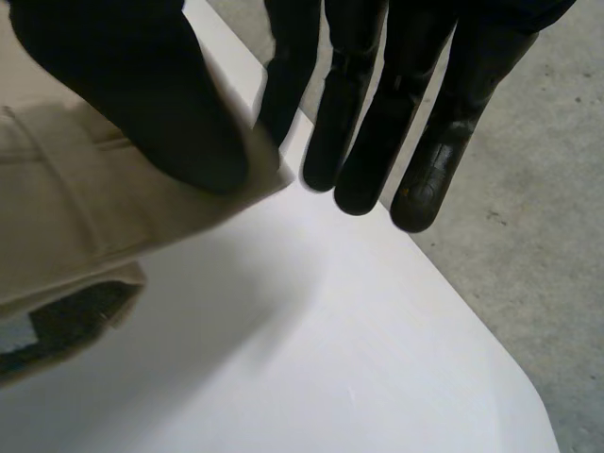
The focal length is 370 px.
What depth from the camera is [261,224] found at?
0.869 feet

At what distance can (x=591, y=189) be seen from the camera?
45.1 centimetres

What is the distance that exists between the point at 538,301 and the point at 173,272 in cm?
51.3

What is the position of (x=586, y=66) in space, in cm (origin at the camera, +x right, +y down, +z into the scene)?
(33.3, -18.2, 42.7)

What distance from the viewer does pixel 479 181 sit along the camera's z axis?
497 mm

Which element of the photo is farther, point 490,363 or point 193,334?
point 490,363

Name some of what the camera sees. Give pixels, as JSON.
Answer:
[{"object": "shorts", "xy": [76, 198]}]

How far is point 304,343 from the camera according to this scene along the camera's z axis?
0.213 meters

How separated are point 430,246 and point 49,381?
506mm

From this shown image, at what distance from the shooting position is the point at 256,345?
0.182 m

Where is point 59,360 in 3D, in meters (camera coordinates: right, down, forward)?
(-0.078, 0.045, 0.121)

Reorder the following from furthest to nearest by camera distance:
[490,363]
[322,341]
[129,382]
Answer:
[490,363] > [322,341] > [129,382]

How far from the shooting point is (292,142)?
0.470 m

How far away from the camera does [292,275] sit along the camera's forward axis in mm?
247

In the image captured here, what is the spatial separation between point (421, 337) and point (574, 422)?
1.243 ft

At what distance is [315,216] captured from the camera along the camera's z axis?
0.346m

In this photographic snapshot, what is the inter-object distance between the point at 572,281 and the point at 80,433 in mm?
563

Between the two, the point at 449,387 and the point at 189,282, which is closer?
the point at 189,282
